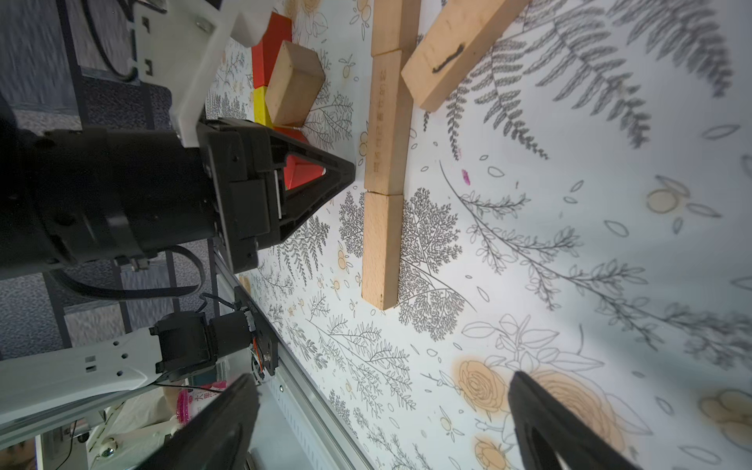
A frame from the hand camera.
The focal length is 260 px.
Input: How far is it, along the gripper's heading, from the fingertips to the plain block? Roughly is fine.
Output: 7 in.
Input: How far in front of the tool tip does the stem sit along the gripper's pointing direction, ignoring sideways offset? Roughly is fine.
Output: 4 in.
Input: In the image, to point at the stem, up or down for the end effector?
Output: Up.
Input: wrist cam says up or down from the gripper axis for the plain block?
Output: Up.
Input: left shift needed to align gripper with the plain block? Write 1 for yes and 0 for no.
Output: 1
